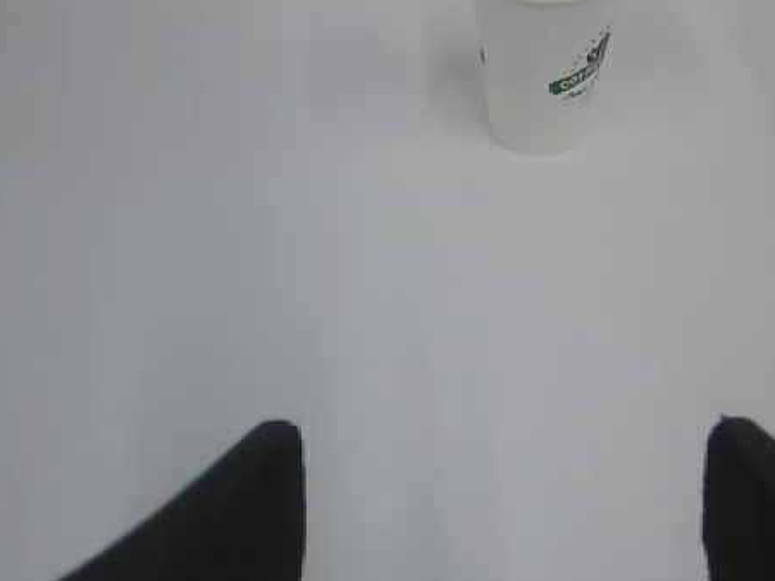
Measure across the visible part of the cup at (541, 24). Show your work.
True size ≈ 6.8 cm
Edge pixels: (477, 24), (613, 24)
Size in the image = 613 − 477 = 136 px
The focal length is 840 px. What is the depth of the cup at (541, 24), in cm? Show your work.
Depth = focal length × true size / size in the image = 840 × 6.8 / 136 = 42.0 cm
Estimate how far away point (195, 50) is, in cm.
53.6
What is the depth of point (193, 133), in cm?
49.2
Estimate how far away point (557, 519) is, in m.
0.354
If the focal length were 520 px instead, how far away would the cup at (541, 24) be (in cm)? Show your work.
Depth = focal length × true size / size in the image = 520 × 6.8 / 136 = 26.0 cm
